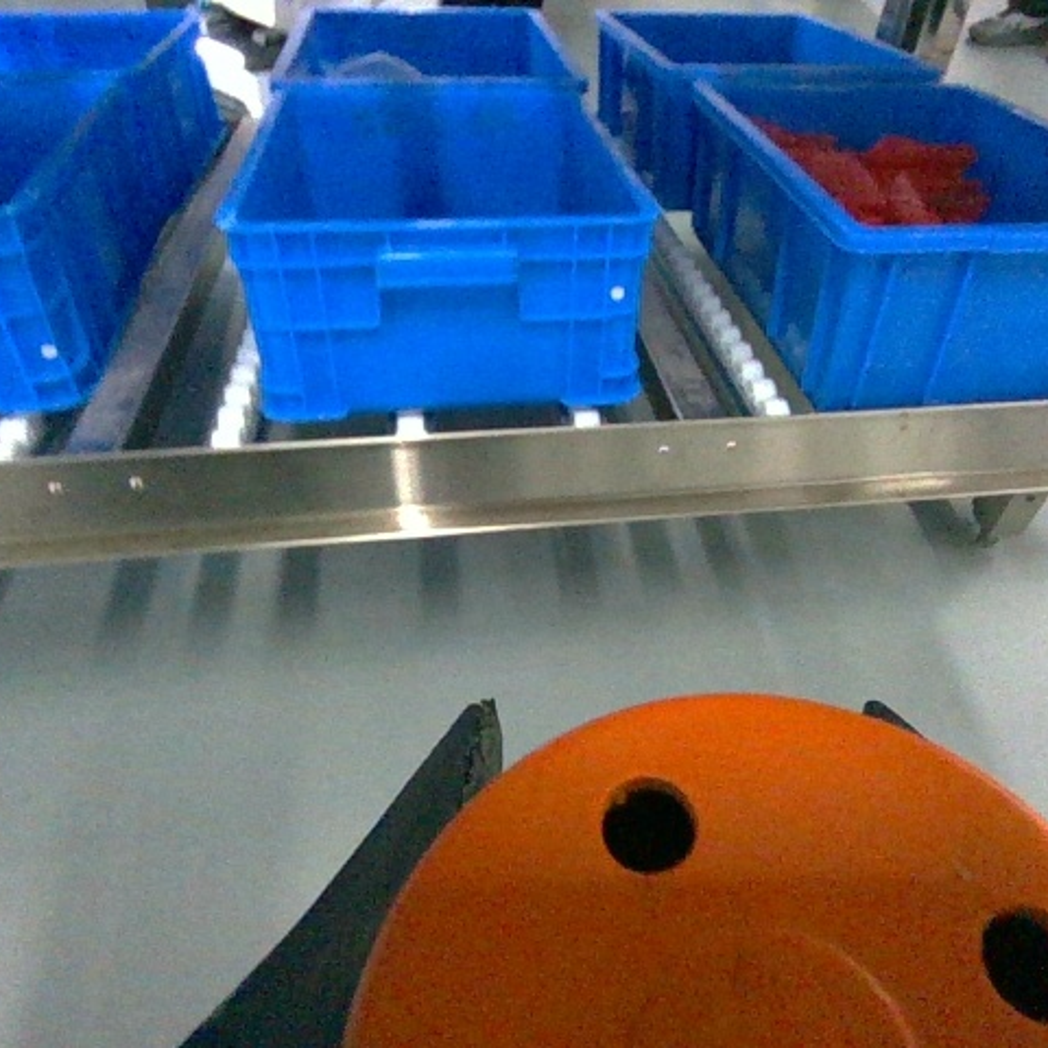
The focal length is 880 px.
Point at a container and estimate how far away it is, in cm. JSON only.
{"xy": [505, 271], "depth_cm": 61.6}
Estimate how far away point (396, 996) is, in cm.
6.8
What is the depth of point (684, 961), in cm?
6.9
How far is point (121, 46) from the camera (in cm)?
119.8
